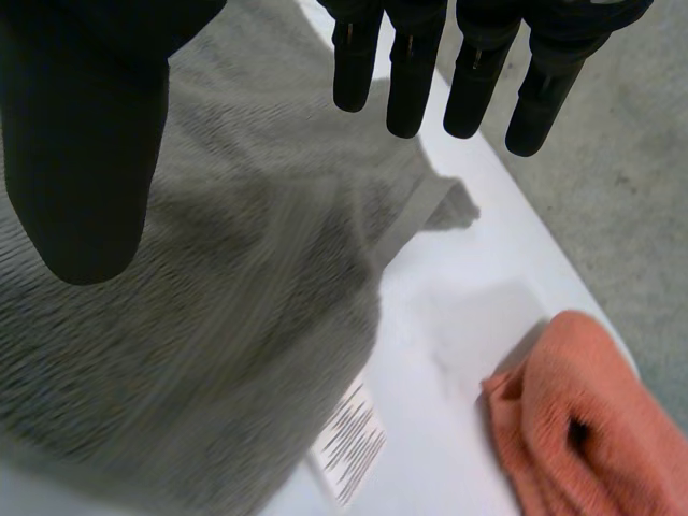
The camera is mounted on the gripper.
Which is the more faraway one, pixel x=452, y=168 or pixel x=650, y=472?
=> I think pixel x=452, y=168.
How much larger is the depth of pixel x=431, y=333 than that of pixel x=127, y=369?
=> Close to 13.6 centimeters.
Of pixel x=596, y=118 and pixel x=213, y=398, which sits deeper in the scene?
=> That would be pixel x=596, y=118.
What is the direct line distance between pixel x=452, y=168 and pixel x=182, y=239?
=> About 32.1 centimeters, straight-line.
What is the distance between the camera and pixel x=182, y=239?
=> Roughly 17.8 centimeters from the viewpoint.
